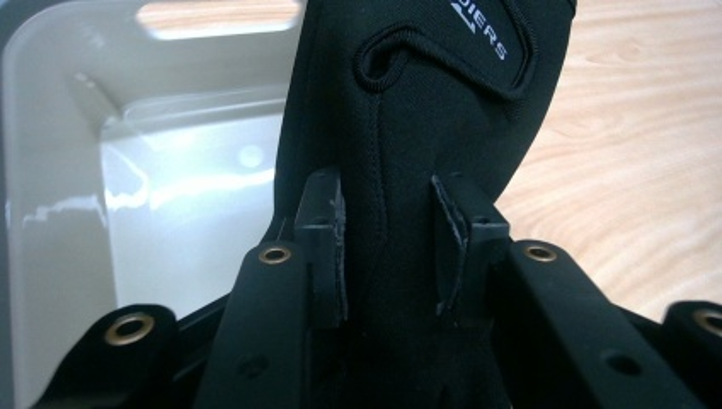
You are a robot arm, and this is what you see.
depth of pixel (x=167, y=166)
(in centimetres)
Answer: approx. 23.8 cm
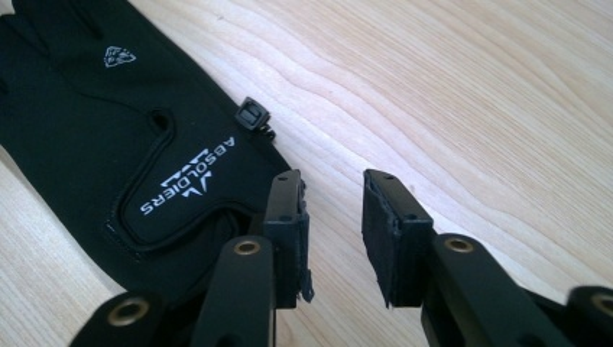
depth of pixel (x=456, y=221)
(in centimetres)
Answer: approx. 17.4 cm
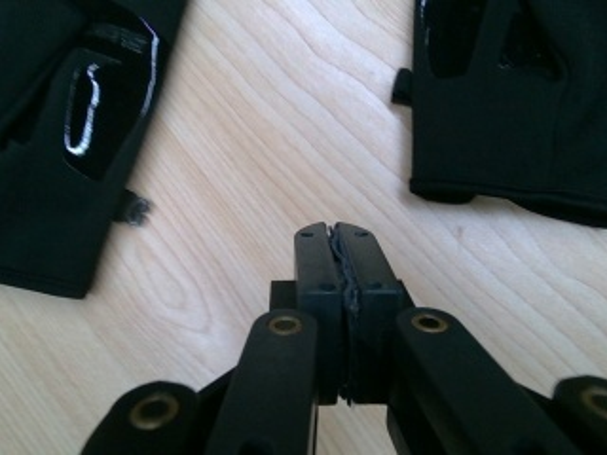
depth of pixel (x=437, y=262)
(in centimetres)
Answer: approx. 16.8 cm
